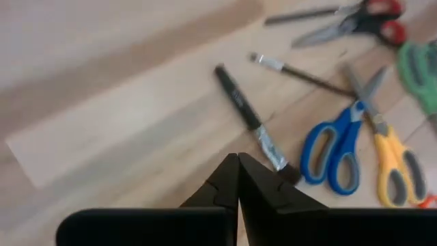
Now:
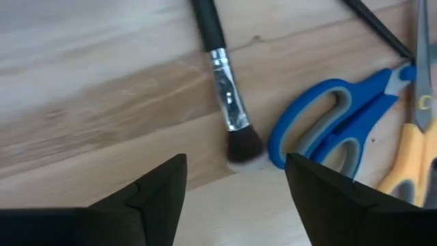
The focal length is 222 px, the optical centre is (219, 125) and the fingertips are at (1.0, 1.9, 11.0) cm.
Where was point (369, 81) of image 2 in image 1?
[340, 118]
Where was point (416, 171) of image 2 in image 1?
[395, 162]
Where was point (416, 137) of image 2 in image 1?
[384, 140]
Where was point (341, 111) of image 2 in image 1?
[333, 139]
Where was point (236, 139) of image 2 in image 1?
[283, 173]
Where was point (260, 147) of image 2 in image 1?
[298, 174]
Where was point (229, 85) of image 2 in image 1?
[270, 144]
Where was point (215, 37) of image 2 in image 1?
[255, 121]
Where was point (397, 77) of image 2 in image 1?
[355, 110]
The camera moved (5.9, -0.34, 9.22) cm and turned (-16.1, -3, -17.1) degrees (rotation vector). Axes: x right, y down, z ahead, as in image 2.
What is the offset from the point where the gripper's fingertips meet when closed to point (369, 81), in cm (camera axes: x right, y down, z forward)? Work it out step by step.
Same point in image 1: (340, 118)
Lens distortion: small, but the point shifts too little to triangulate reliably
Estimated depth ~ 15.8 cm
Right of the camera = (x - centre x) * depth / focal length = (369 - 219) * 15.8 / 222 = 10.7 cm
Down from the camera = (y - centre y) * depth / focal length = (81 - 125) * 15.8 / 222 = -3.1 cm
From the fingertips = (right, down, depth) - fingertips = (10.7, -3.1, 15.8) - (1.0, 1.9, 11.0) = (9.7, -5.0, 4.8) cm
Would the fingertips close on that exact spot? no
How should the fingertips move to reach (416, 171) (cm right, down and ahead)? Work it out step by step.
Same point in image 1: (395, 162)
Lens distortion: small, but the point shifts too little to triangulate reliably
Estimated depth ~ 18.4 cm
Right of the camera ~ 16.5 cm
Down from the camera ~ 3.8 cm
From the fingertips = (right, down, depth) - fingertips = (16.5, 3.8, 18.4) - (1.0, 1.9, 11.0) = (15.5, 1.9, 7.4) cm
Would the fingertips close on that exact spot? no
